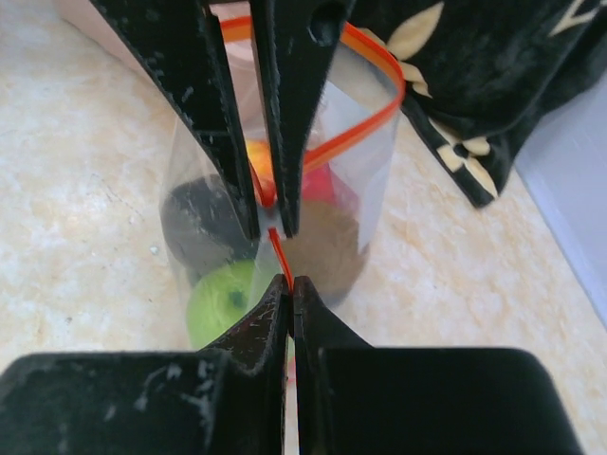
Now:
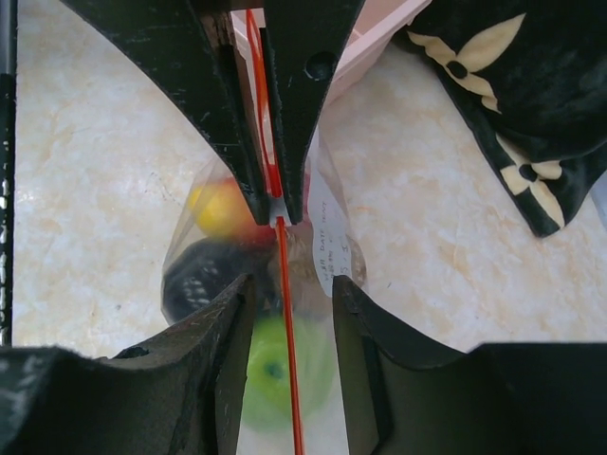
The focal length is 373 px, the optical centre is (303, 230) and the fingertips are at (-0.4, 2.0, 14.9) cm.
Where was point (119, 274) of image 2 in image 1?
[67, 284]
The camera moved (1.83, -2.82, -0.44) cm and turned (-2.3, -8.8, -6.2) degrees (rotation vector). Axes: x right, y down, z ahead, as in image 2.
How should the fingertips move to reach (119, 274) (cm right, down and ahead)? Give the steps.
In image 1: (67, 284)
Lens distortion: small
Corrected for the turn = (67, 284) rotated by (2.3, 8.8, 6.2) degrees = (138, 244)
Parallax in y = 244 - 274 = -30 px
Pixels from centre = 244 - 230 = 14 px
Depth = (focal length × move down - pixels from centre × move ahead) / parallax = (373 × (-2.82) - 14 × (-0.44)) / (-30) = (-1051.86 - (-6.16)) / (-30) = -1045.7 / (-30) = 34.9 cm
Right of the camera = (x - centre x) × depth / focal length = (119 - 303) × 34.9 / 373 = -17.2 cm
Down from the camera = (y - centre y) × depth / focal length = (274 - 230) × 34.9 / 373 = 4.1 cm
Offset = (right, down, depth) - fingertips = (-17.2, 4.1, 34.9) - (-0.4, 2.0, 14.9) = (-16.8, 2.1, 20.0) cm
Would the fingertips close on that exact spot? no
